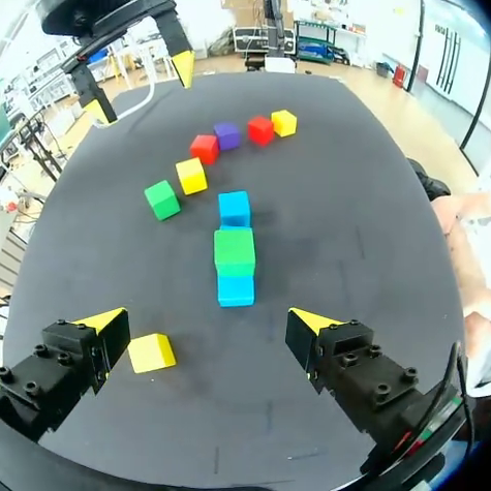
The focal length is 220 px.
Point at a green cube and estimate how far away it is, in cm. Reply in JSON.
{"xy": [161, 196], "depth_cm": 23.9}
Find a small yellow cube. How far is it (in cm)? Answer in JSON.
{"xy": [189, 170], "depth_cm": 25.5}
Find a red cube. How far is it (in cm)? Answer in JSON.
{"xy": [205, 147], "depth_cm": 27.5}
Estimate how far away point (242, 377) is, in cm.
16.3
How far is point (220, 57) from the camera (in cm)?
273.3
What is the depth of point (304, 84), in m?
0.42
